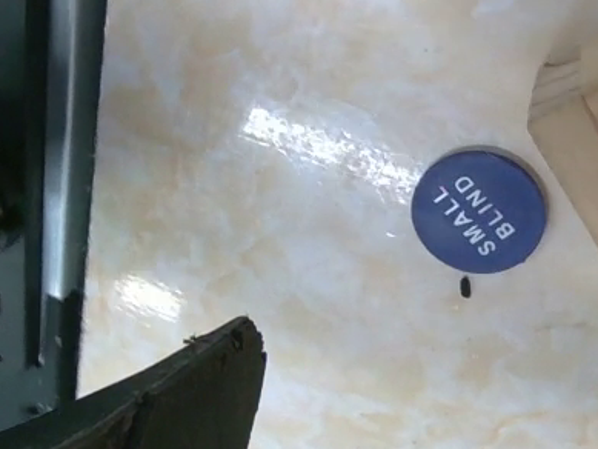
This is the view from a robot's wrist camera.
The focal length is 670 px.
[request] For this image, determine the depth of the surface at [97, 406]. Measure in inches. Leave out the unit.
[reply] 3.9
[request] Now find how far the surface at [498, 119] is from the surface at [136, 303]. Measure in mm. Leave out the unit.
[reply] 183
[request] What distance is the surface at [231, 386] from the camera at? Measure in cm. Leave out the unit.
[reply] 13.4
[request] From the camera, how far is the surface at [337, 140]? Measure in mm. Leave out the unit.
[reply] 238
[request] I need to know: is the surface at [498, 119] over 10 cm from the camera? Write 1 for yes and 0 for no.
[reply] 1
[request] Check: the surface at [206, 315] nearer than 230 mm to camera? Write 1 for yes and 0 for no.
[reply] 0
